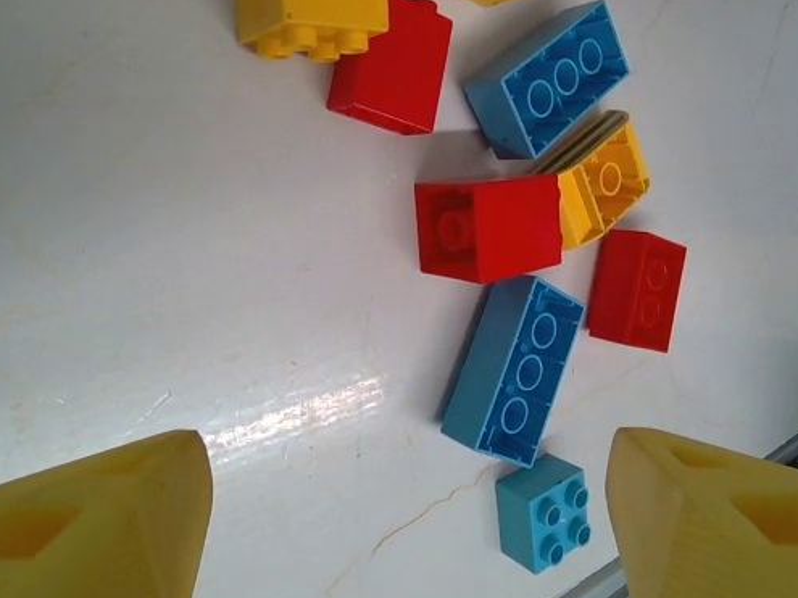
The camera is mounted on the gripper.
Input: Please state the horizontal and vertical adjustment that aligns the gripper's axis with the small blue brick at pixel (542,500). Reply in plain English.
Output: In the plane normal to the approach direction, the tool must move to align with the small blue brick at pixel (542,500) by 5.3 centimetres to the right and 12.8 centimetres down.
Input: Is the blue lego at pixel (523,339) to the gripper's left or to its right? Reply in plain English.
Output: In this image, the blue lego at pixel (523,339) sits on the gripper's right.
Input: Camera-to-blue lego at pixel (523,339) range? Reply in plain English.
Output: The camera sees the blue lego at pixel (523,339) at a depth of 22.9 centimetres.
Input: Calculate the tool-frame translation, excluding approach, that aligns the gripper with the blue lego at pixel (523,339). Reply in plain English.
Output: To line the gripper up with the blue lego at pixel (523,339) in its own frame, it should move 4.3 centimetres to the right and 6.4 centimetres down.
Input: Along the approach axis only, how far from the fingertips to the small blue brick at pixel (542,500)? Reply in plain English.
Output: The axial distance from the jaws to the small blue brick at pixel (542,500) is 10.4 centimetres.
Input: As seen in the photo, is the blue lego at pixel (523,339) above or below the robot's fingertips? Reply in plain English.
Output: The blue lego at pixel (523,339) appears above the robot's fingertips in the photo.
